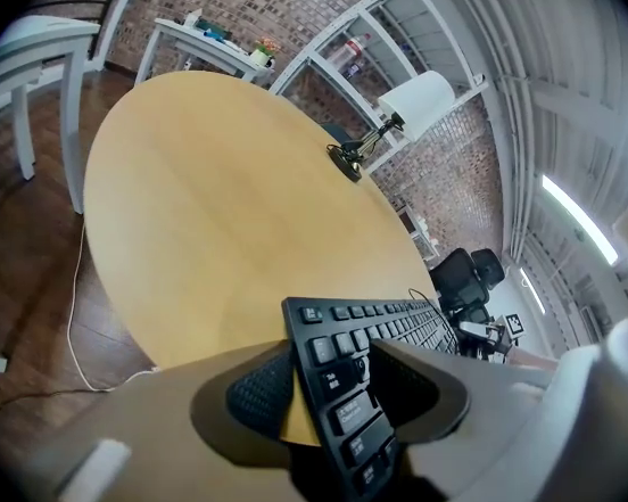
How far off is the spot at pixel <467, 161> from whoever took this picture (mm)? 1707 millimeters
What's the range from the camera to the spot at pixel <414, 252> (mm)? 662 millimeters
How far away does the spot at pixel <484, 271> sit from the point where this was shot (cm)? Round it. 97 centimeters
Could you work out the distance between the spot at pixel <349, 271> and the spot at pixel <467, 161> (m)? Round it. 2.84 meters
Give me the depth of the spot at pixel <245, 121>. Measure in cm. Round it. 25 centimeters
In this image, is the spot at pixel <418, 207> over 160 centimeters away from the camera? Yep
